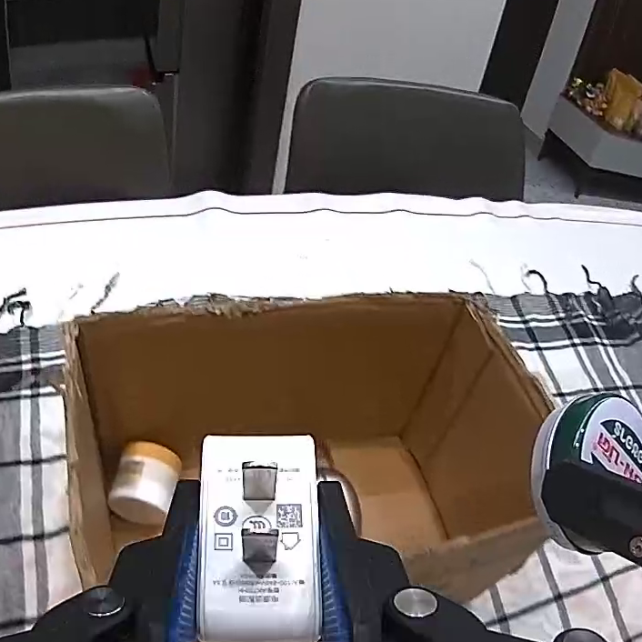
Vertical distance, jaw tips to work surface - 224mm
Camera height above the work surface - 344mm
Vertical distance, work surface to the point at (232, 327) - 138mm
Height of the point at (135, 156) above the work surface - 45mm
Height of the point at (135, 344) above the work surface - 133mm
